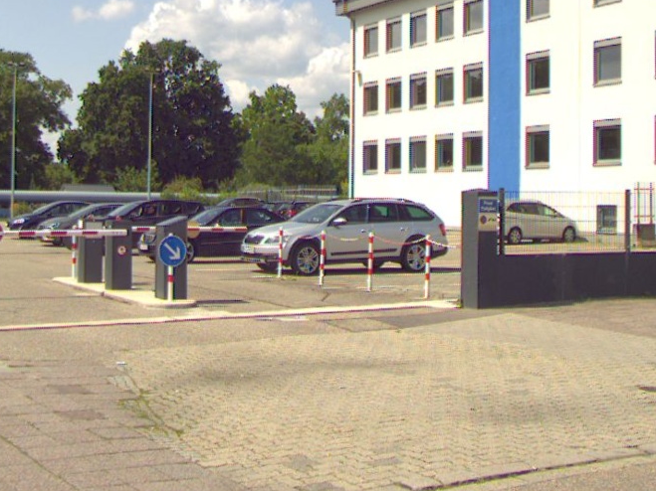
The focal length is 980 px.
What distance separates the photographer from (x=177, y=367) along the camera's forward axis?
9201 millimetres

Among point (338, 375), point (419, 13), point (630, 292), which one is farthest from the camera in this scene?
point (419, 13)

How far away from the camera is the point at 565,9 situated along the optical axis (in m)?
41.0

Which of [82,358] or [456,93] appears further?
[456,93]

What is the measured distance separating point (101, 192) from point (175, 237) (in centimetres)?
6161

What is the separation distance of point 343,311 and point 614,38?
29128 millimetres

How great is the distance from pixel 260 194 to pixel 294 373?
56.6 m

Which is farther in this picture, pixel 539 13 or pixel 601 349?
pixel 539 13

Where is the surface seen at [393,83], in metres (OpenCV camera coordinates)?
(3.50, -8.70, 55.31)

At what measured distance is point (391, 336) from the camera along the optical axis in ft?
37.8

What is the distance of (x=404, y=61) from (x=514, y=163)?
30.0 ft

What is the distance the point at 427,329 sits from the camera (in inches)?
475

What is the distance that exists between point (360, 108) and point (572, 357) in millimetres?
43562

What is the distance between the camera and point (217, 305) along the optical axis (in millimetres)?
13519

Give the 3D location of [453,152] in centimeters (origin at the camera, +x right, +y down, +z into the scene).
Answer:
(569, -423, 4690)

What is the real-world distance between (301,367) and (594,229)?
32.3 m

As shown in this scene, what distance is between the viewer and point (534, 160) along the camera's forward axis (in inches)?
1691

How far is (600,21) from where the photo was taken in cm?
3955

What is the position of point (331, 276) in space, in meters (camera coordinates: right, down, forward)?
(0.02, 0.55, 18.78)

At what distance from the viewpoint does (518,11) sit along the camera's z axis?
4319 centimetres

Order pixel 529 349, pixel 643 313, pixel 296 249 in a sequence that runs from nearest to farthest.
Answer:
pixel 529 349, pixel 643 313, pixel 296 249

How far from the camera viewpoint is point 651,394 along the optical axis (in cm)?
873

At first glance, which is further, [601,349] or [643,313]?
[643,313]
